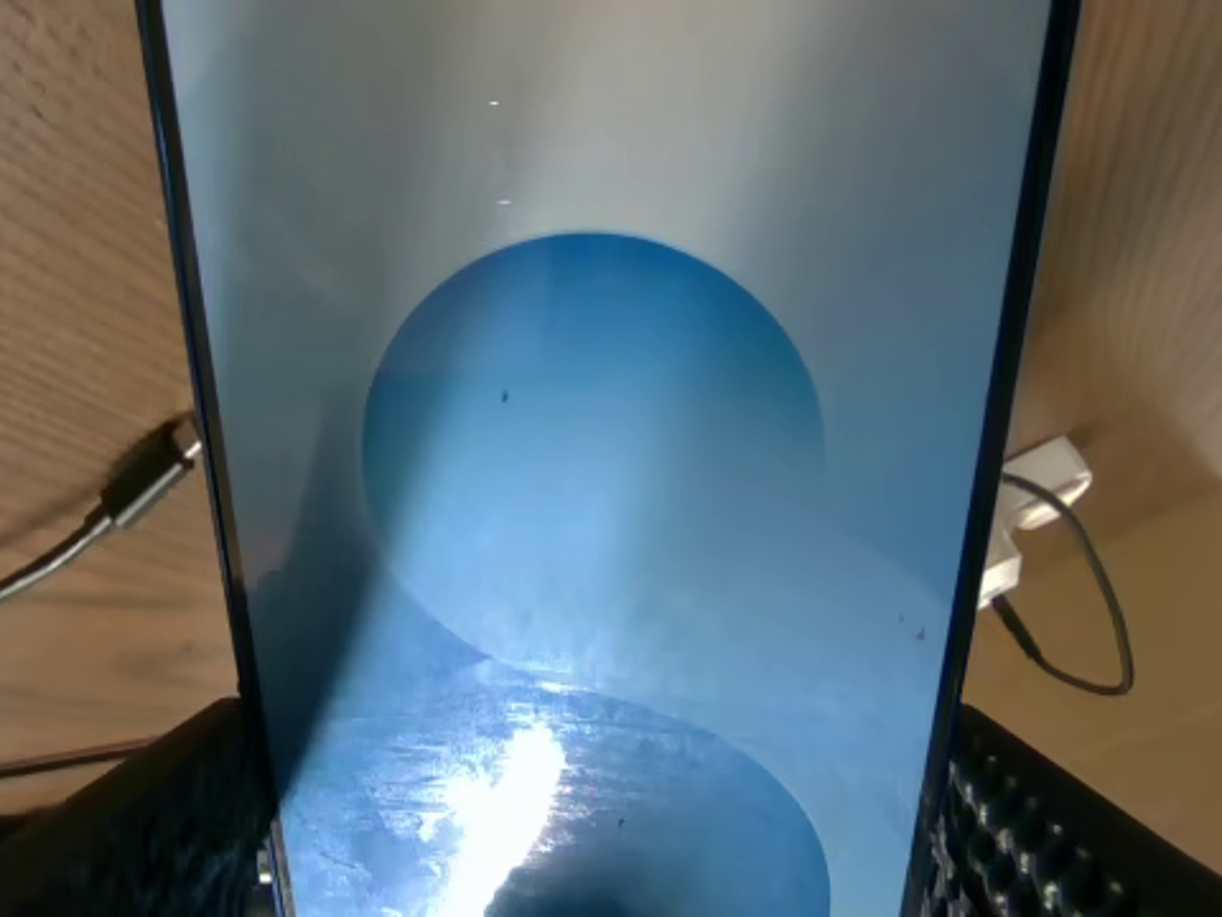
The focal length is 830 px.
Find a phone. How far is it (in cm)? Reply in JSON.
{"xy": [604, 243], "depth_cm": 7.3}
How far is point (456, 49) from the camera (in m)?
0.069
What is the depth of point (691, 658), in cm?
8.6
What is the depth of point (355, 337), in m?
0.077
